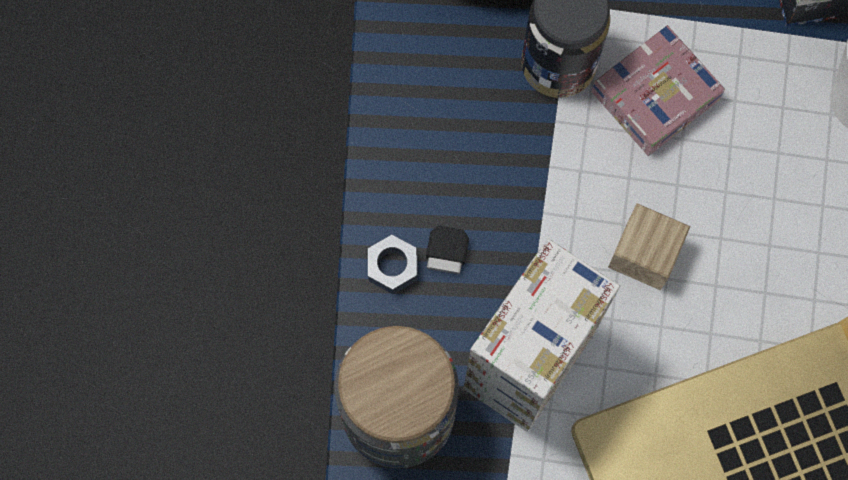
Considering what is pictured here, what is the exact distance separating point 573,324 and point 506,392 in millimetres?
87

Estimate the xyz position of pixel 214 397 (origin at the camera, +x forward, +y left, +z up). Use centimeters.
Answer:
(188.2, 24.6, -18.5)

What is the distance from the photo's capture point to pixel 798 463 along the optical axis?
124.4 cm

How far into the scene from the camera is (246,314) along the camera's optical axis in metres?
1.907

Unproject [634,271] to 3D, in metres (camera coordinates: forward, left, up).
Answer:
(1.271, -0.167, -0.025)

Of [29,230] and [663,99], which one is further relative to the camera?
[29,230]

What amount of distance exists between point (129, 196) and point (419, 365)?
89.7 centimetres

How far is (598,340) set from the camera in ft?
4.198

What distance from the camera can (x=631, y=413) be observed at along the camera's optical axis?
125.3 cm

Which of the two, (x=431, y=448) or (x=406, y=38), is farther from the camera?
(x=406, y=38)

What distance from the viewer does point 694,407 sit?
1.254 metres

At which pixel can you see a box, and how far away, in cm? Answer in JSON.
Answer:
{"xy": [538, 334], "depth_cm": 110.9}

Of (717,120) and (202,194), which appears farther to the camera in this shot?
(202,194)

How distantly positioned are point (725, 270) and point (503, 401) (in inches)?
8.91

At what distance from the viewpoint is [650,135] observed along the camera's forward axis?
1294mm

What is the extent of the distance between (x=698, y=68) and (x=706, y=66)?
0.109ft

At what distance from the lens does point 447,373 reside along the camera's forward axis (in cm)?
113.1

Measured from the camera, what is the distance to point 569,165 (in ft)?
4.320
